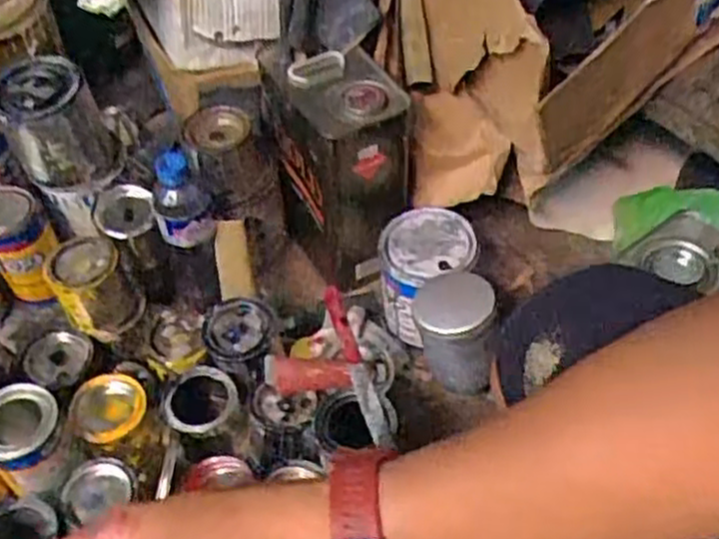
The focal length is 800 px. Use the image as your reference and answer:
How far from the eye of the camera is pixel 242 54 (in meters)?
0.876

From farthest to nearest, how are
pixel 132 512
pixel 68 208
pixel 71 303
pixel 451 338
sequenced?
pixel 68 208, pixel 71 303, pixel 451 338, pixel 132 512

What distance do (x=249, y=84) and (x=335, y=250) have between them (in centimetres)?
21.1

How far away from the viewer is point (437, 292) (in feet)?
2.558

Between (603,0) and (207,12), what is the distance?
0.401 metres

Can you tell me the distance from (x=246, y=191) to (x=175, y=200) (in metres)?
0.093

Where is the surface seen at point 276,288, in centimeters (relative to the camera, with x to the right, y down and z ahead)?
(-9.6, 2.2, 92.5)

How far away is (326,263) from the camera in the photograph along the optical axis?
3.086 ft

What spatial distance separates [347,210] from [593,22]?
314mm

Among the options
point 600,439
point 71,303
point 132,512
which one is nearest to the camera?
point 600,439

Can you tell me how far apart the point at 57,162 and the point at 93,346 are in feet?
0.656

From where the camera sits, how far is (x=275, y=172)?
88.6 cm

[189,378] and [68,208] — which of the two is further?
[68,208]

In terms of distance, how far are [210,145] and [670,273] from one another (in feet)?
1.547

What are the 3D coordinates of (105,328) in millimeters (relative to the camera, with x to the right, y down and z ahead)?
(-266, 62, 842)

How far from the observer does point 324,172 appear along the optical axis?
826 millimetres

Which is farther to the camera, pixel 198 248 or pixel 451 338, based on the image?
pixel 198 248

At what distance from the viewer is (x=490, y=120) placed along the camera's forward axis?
846 millimetres

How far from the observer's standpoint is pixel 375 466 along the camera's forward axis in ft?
1.151

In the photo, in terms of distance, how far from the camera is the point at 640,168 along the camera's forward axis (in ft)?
3.462

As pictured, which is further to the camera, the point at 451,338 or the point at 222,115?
the point at 222,115

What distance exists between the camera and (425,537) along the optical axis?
33.2 centimetres

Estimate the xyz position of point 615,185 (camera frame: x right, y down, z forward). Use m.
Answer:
(0.342, -0.113, 1.062)
